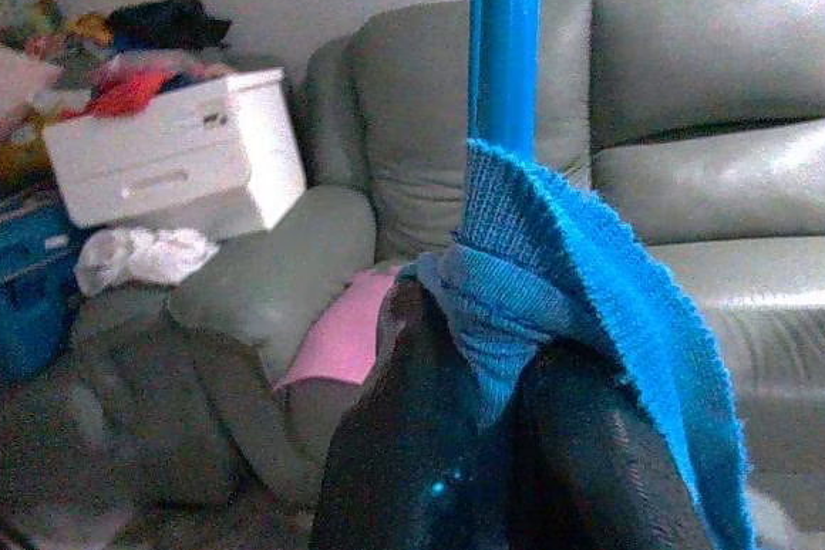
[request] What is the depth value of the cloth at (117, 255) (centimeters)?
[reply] About 97.9 centimeters
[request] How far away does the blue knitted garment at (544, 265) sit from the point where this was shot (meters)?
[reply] About 0.066 meters
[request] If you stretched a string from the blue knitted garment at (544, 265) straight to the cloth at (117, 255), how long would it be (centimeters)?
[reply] About 107.0 centimeters
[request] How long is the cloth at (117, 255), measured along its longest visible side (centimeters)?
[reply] About 24.0 centimeters
